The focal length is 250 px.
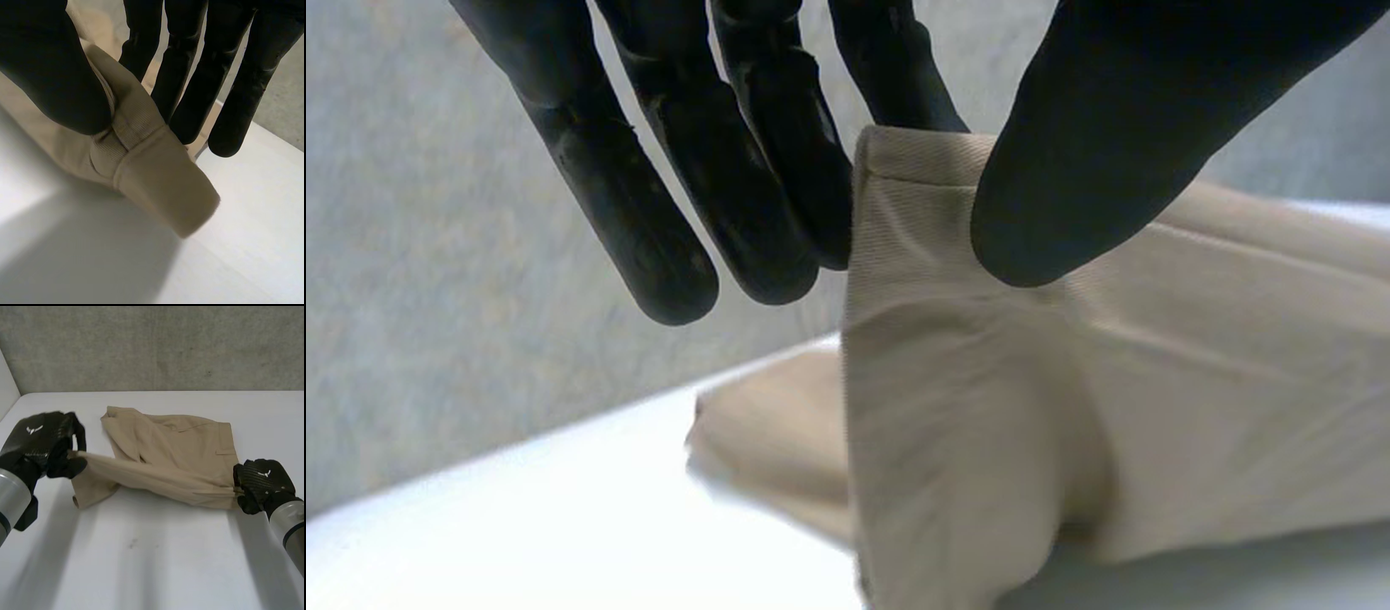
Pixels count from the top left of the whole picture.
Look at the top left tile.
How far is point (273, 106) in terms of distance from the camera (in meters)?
0.634

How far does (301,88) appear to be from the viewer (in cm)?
59.6

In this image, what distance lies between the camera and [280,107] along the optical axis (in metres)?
0.627

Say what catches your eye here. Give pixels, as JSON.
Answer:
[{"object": "counter", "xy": [277, 216]}, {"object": "shorts", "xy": [151, 164]}]

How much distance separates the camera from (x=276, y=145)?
0.564m

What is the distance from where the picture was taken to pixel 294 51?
0.578m

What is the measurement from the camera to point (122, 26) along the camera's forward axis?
741 mm

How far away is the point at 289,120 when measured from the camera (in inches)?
24.71
